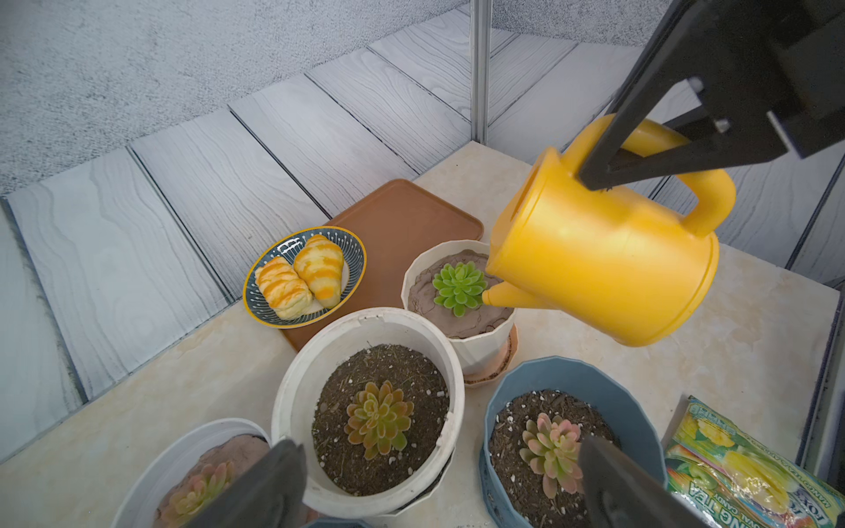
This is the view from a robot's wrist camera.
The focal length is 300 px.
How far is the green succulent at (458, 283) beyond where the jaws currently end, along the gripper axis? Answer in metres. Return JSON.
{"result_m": 0.23}
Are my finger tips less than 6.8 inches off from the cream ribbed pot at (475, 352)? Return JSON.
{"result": false}
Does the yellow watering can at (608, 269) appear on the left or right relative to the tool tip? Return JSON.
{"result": "right"}
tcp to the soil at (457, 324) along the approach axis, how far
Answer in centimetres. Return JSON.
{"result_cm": 20}
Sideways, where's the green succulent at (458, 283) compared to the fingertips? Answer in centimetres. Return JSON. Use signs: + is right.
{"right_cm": 3}
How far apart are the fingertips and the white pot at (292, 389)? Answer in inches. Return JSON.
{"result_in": 9}
